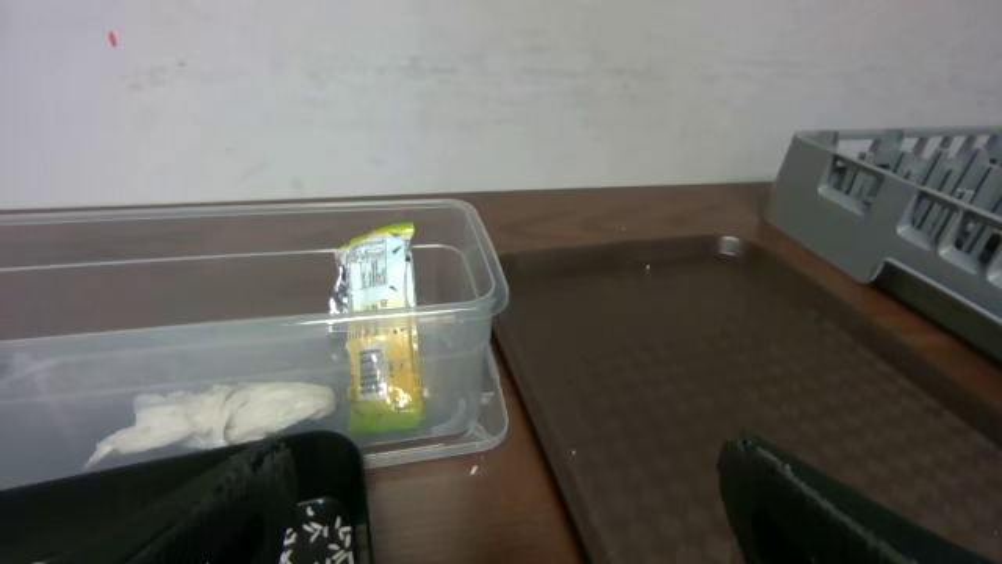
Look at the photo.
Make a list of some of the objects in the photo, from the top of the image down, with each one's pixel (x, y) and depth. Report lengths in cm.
gray dish rack: [911, 213], 43.5 cm
yellow snack packet: [374, 268], 31.4 cm
clear plastic container: [99, 310], 33.4 cm
brown tray: [633, 365], 36.2 cm
white plastic bag: [221, 415], 25.2 cm
black plastic container: [38, 519], 22.5 cm

